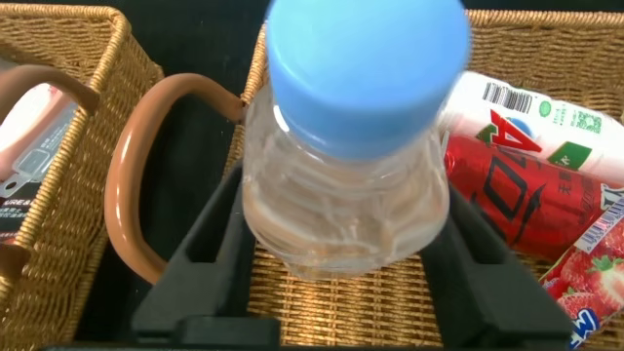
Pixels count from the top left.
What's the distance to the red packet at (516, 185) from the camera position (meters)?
0.178 meters.
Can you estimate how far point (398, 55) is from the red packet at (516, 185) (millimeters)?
156 millimeters.
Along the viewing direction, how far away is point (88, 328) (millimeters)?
221 millimeters.
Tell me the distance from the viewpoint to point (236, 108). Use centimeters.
18.4 centimeters.
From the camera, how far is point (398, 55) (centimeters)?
6.1 centimeters.
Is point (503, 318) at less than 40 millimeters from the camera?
No.
